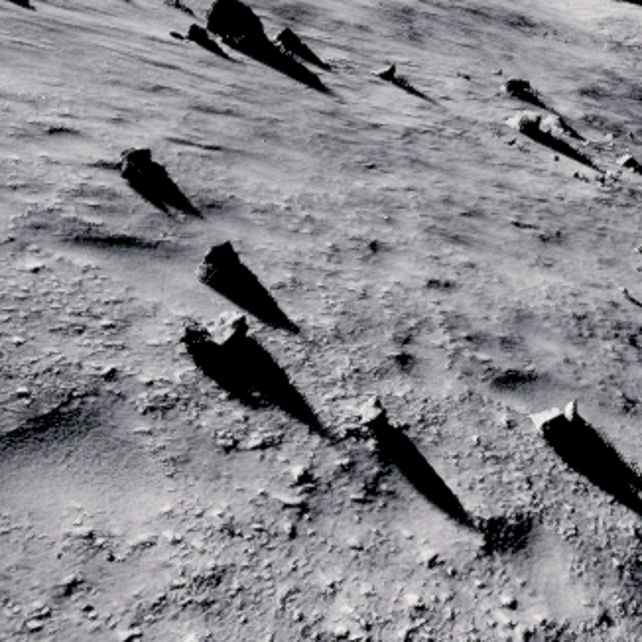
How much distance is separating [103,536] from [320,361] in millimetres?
2452

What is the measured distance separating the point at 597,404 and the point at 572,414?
117cm

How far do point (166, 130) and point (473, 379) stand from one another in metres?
6.12

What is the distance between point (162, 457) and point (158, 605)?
3.11 feet

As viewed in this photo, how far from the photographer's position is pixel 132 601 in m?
3.12

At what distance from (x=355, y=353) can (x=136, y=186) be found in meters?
3.35

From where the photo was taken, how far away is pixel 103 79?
10.8 metres

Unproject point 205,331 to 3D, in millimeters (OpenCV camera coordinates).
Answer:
(-835, 56, 4937)

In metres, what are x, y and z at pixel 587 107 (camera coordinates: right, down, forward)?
(14.33, -11.51, 31.35)

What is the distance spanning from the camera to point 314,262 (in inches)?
284

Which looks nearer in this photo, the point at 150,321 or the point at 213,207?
the point at 150,321

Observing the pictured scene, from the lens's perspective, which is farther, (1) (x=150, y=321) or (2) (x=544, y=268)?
(2) (x=544, y=268)

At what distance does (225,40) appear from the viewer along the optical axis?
730 inches

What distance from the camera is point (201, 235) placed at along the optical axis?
681cm

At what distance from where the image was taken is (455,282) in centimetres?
830

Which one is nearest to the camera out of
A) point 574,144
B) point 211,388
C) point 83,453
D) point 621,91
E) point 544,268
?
point 83,453

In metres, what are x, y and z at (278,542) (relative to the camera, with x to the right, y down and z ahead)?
(-0.21, 1.20, 3.67)

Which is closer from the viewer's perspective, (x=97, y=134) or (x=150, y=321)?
(x=150, y=321)

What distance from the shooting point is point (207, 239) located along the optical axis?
22.2 feet

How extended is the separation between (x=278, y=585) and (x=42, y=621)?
1.07m

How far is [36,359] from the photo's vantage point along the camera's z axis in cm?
429

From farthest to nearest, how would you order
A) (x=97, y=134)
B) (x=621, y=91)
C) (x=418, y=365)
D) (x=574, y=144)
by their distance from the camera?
(x=621, y=91)
(x=574, y=144)
(x=97, y=134)
(x=418, y=365)

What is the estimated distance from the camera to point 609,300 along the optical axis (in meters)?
10.2
